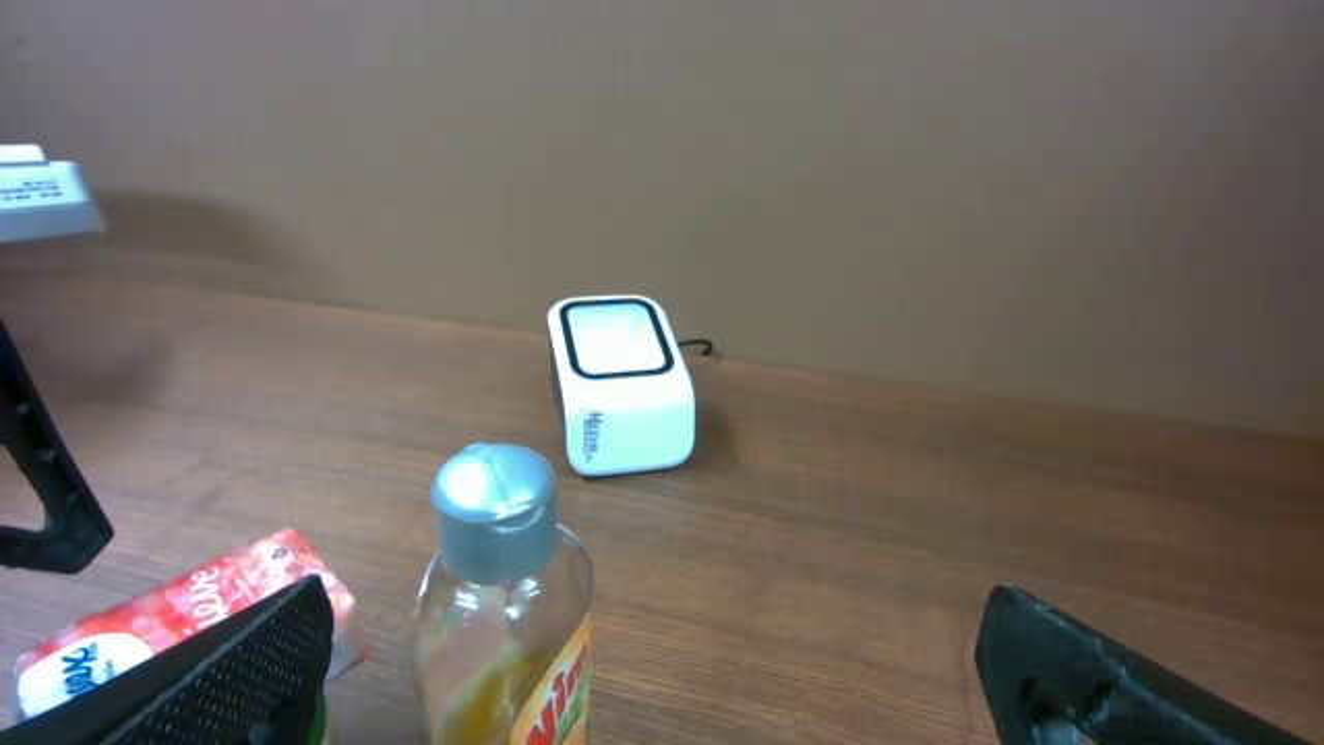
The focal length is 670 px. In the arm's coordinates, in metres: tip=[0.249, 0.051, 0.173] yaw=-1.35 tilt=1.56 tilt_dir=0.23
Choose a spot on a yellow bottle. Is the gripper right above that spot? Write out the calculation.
Yellow bottle: at (503, 663)
Where the gripper would land: below the image
Gap right in the image ≈ -0.037 m
Gap up in the image ≈ 0.055 m
Image right, in the arm's axes = (cos(yaw), sin(yaw)) = (cos(-1.35), sin(-1.35)) = (0.219, -0.976)
Image up, in the arm's axes = (-sin(yaw), cos(yaw)) = (0.976, 0.219)
Move = gap right × image right + gap up × image up = -0.037 × (0.219, -0.976) + 0.055 × (0.976, 0.219) = (0.046, 0.048) m
Goal = tip + move = (0.249, 0.051) + (0.046, 0.048) = (0.295, 0.099) m
Distance to move = √(0.046² + 0.048²) = 0.066 m
Lined up (within 0.02 m)? 0.066 ≥ 0.02, so no
